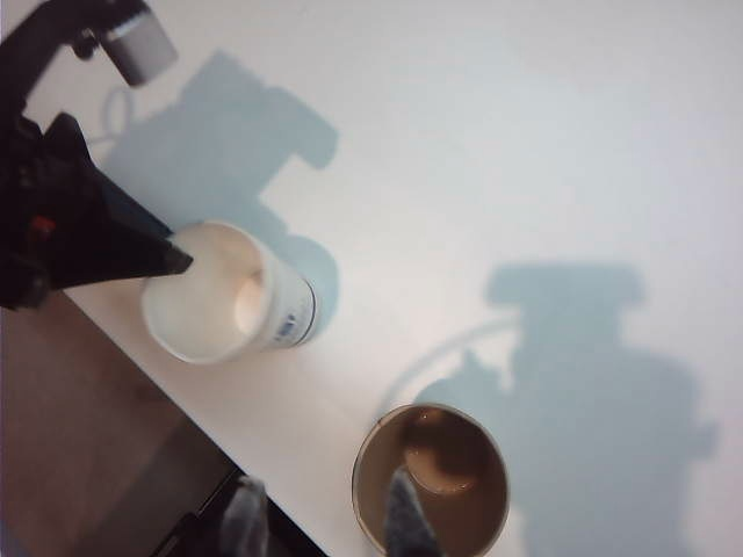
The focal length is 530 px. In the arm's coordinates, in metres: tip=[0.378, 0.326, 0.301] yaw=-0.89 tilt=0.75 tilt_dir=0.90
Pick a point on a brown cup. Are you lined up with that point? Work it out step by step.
Brown cup: at (449, 455)
Spot straight below the gripper: (443, 407)
Gap right in the picture ~ 0.003 m
Gap up in the picture ~ -0.030 m
Picture right, in the arm's axes = (cos(yaw), sin(yaw)) = (cos(-0.89), sin(-0.89)) = (0.629, -0.777)
Picture up, in the arm's axes = (-sin(yaw), cos(yaw)) = (0.777, 0.629)
Move = gap right * picture right + gap up * picture up = 0.003 * (0.629, -0.777) + (-0.030) * (0.777, 0.629) = (-0.021, -0.021) m
Goal = tip + move = (0.378, 0.326) + (-0.021, -0.021) = (0.357, 0.305) m
Length of the move = sqrt((-0.021)**2 + (-0.021)**2) = 0.030 m
Lined up (within 0.02 m)? 0.030 >= 0.02, so no
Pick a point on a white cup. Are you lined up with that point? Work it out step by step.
White cup: at (238, 301)
Spot straight below the gripper: (443, 407)
Gap right in the picture ~ -0.141 m
Gap up in the picture ~ 0.067 m
Picture right, in the arm's axes = (cos(yaw), sin(yaw)) = (cos(-0.89), sin(-0.89)) = (0.629, -0.777)
Picture up, in the arm's axes = (-sin(yaw), cos(yaw)) = (0.777, 0.629)
Move = gap right * picture right + gap up * picture up = -0.141 * (0.629, -0.777) + 0.067 * (0.777, 0.629) = (-0.037, 0.152) m
Goal = tip + move = (0.378, 0.326) + (-0.037, 0.152) = (0.341, 0.478) m
Length of the move = sqrt((-0.037)**2 + 0.152**2) = 0.156 m
Lined up (within 0.02 m)? 0.156 >= 0.02, so no
